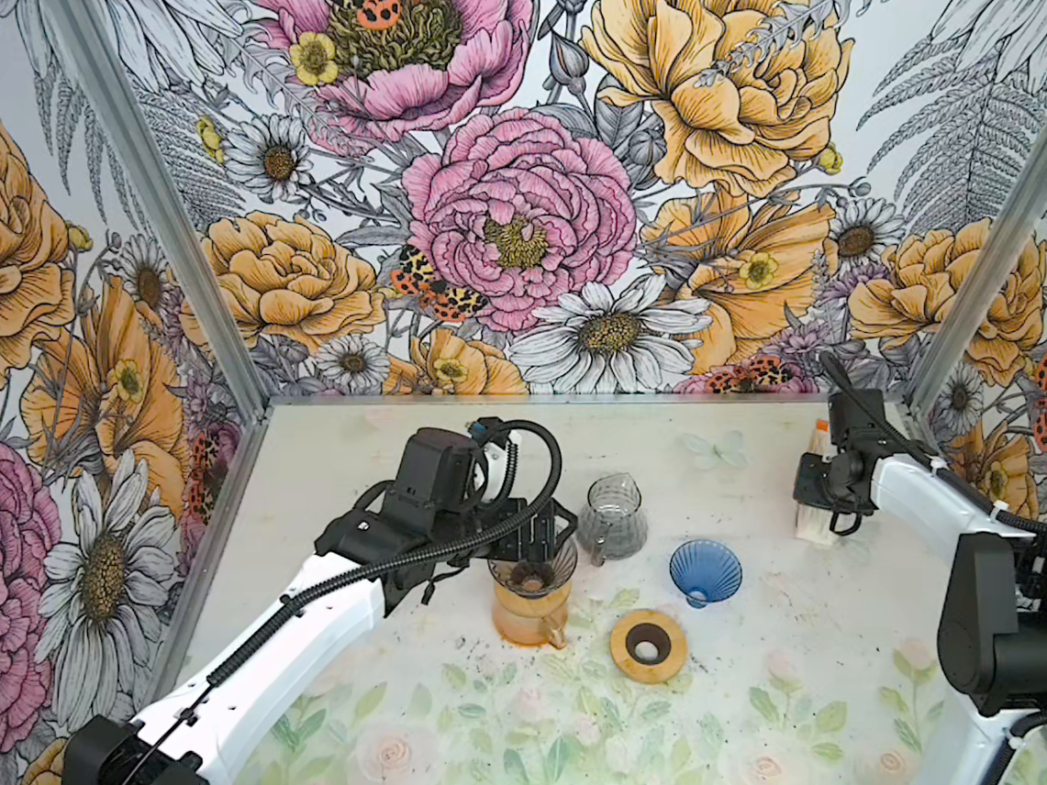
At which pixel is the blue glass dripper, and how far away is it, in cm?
(704, 571), 97.5 cm
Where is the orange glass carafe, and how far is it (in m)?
(519, 620), 0.894 m
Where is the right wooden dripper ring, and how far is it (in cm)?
(649, 674), 89.2 cm
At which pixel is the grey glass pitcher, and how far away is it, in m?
(620, 529), 0.989 m
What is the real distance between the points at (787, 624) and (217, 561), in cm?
82.8
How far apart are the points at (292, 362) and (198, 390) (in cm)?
17.0
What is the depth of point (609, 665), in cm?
91.6
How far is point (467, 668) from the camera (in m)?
0.92
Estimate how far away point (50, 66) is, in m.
0.78
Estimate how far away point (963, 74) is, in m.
0.87
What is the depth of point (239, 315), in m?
1.13
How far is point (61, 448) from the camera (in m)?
0.80
